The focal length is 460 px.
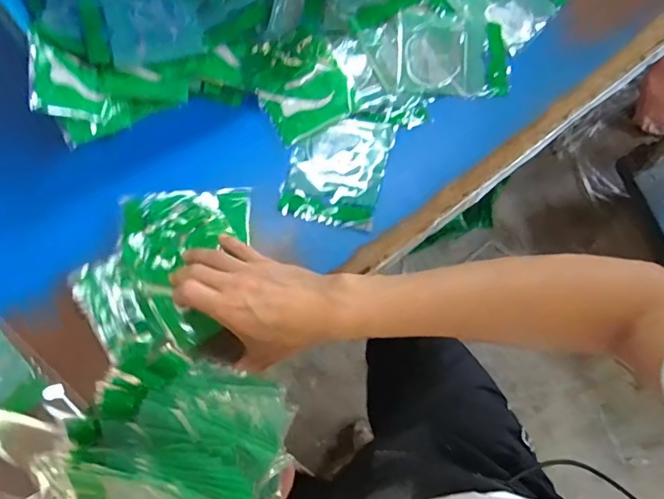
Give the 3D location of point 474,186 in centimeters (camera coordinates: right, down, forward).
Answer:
(16.1, -7.1, 52.3)

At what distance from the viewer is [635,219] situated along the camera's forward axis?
51.54 inches

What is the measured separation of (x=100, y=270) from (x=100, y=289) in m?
0.021

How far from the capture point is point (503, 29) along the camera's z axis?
1.940 ft

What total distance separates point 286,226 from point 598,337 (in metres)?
0.296

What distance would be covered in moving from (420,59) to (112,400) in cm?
48.5

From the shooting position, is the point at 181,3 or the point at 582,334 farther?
the point at 181,3

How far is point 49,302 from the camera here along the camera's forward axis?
0.453 meters

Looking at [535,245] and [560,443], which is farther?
[535,245]

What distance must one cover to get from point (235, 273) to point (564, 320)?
0.876 feet

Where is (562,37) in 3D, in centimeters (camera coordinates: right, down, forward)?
(29.5, -27.1, 59.9)

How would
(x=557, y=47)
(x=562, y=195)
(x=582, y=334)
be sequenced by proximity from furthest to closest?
(x=562, y=195) > (x=557, y=47) > (x=582, y=334)

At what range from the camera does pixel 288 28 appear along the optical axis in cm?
55.9

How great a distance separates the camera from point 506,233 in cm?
126.9

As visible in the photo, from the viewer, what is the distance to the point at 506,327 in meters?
0.360

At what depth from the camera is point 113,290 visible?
1.466 feet

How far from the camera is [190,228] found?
1.550 ft

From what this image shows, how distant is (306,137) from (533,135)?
0.867ft

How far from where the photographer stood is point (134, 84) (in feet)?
1.745

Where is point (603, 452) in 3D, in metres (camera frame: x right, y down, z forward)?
(0.600, 0.450, 1.037)

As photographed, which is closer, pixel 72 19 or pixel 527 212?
pixel 72 19

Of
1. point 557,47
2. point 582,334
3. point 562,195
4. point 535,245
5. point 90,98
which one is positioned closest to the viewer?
point 582,334

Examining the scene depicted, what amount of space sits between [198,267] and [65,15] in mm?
365
